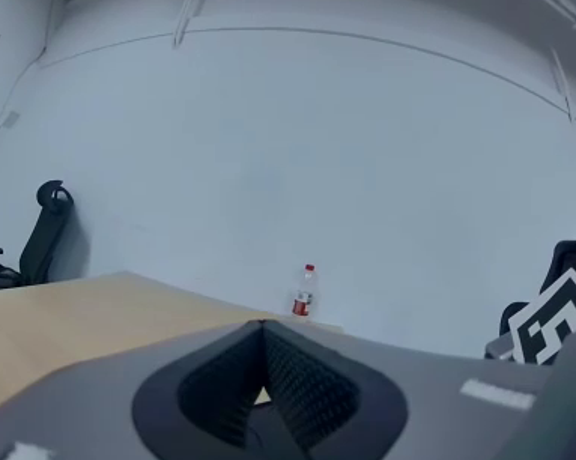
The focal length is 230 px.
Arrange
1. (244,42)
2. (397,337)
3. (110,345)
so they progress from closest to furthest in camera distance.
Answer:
(110,345)
(397,337)
(244,42)

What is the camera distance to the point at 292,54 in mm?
976

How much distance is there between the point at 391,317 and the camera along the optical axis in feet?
2.977

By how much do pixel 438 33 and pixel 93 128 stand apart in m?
2.185

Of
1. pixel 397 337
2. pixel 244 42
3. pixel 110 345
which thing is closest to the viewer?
pixel 110 345

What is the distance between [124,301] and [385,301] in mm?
994

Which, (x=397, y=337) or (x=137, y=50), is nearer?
(x=397, y=337)

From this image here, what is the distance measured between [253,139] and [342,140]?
396 millimetres

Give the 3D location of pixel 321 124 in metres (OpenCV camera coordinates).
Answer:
(0.155, -0.474, 0.954)

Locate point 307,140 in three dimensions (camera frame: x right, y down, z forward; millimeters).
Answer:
(91, -393, 953)

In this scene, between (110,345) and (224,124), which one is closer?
(110,345)

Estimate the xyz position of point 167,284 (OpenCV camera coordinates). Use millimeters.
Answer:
(-542, 259, 940)

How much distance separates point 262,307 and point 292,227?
1.174 ft

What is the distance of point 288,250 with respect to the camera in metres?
0.937

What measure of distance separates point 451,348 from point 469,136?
1013mm

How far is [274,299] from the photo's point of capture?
0.930 metres

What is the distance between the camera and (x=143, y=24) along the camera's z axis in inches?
40.30

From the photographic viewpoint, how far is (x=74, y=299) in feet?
1.673

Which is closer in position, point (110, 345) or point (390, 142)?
point (110, 345)

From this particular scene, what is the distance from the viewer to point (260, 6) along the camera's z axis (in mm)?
1012

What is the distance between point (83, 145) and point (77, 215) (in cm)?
44.1

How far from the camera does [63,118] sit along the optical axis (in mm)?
1015

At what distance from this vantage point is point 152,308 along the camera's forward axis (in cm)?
66.0
